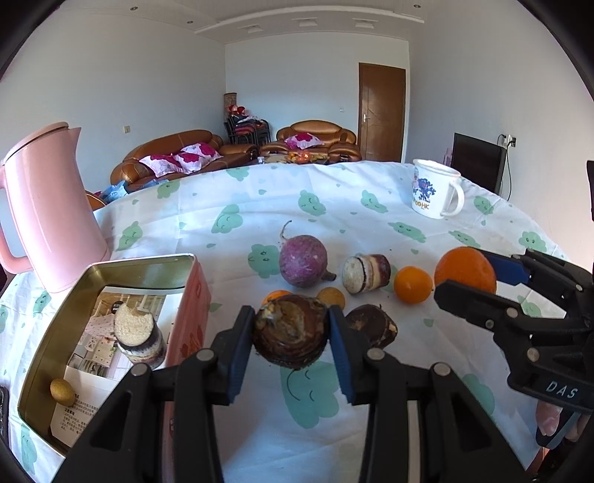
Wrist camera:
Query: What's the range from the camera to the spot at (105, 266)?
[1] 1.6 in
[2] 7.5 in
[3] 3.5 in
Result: 2
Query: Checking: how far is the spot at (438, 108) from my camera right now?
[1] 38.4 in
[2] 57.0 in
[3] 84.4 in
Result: 3
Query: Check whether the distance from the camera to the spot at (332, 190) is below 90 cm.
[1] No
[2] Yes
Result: 2
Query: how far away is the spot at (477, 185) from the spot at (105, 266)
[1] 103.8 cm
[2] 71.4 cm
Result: 2
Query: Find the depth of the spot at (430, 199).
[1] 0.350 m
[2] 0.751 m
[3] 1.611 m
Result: 1
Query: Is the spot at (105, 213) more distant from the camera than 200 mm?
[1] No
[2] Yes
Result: 2
